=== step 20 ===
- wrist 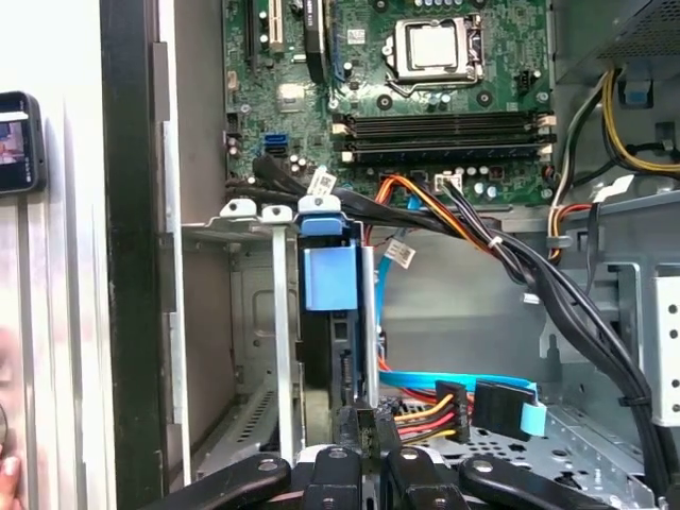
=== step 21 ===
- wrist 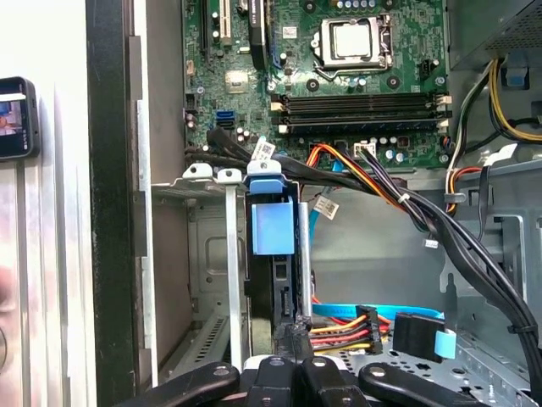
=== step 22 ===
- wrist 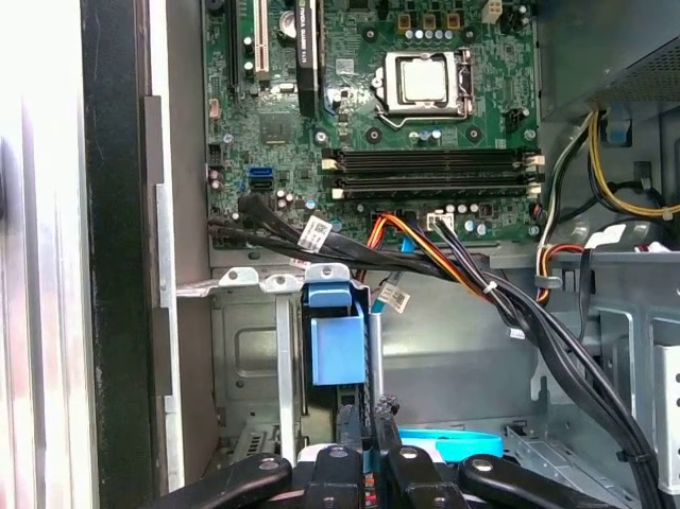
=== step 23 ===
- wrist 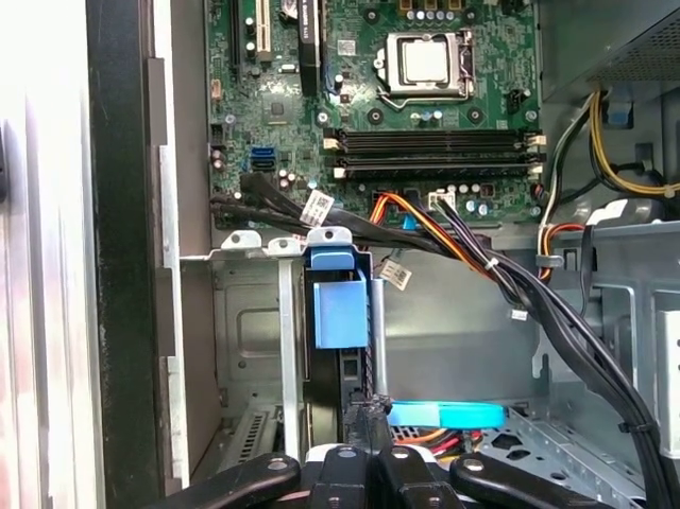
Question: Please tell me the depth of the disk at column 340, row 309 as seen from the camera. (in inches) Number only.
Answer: 6.5

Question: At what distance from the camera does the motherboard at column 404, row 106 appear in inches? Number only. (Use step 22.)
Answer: 12.0

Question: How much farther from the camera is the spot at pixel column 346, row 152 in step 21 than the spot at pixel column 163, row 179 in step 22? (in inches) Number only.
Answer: 6.0

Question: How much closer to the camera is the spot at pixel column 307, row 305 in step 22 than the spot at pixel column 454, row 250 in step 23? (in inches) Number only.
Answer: 3.6

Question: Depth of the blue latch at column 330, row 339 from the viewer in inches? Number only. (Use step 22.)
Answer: 6.5

